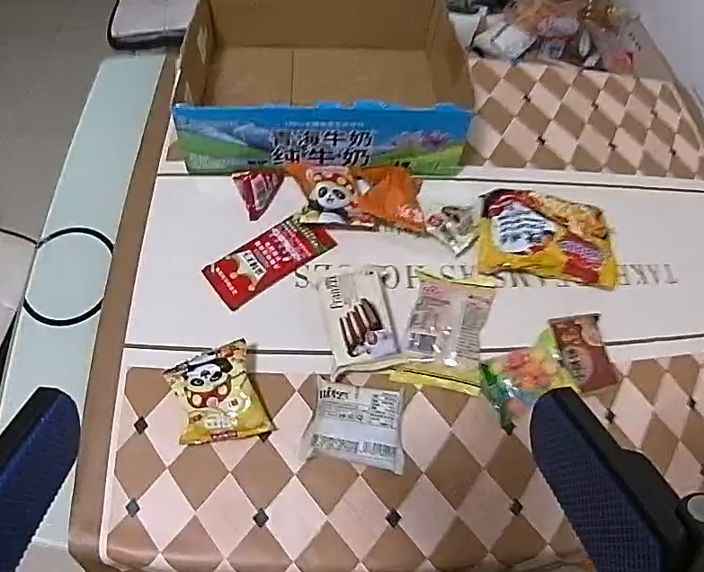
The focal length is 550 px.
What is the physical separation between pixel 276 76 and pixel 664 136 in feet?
1.987

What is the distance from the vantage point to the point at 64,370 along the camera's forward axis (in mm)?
514

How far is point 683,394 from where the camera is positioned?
54.8cm

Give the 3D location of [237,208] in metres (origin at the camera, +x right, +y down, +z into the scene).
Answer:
(-0.131, -0.089, 0.620)

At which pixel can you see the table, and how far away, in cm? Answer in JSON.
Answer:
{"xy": [352, 508], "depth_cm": 47.7}

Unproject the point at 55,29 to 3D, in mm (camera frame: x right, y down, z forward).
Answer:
(-1190, -1020, 1819)

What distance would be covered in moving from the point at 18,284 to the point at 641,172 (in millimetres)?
1029

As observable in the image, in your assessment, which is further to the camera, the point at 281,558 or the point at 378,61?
the point at 378,61

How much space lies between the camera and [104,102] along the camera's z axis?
694mm

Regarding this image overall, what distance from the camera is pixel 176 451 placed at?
0.487m

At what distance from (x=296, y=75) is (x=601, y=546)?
734 mm

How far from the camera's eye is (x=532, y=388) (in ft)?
1.718

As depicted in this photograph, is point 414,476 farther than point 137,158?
No

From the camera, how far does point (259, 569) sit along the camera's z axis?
1.464 feet

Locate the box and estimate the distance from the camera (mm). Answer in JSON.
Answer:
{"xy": [322, 85], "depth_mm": 721}

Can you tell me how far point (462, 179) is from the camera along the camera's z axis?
0.666 m

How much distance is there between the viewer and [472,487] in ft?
1.615

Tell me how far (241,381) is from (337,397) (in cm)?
9.0

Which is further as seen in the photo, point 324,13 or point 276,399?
point 324,13
